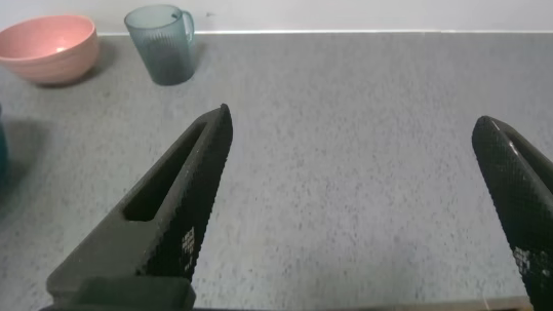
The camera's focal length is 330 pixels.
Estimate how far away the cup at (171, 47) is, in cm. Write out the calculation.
Actual span ≈ 13.9 cm
Opposite edges: (150, 5), (187, 79)
Apparent span = √((187 - 150)² + (79 - 5)²) = 83 px
Depth = focal length · actual span / apparent span = 330 · 13.9 / 83 = 55.3 cm
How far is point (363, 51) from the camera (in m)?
0.666
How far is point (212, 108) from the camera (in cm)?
52.9
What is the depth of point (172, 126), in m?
0.495
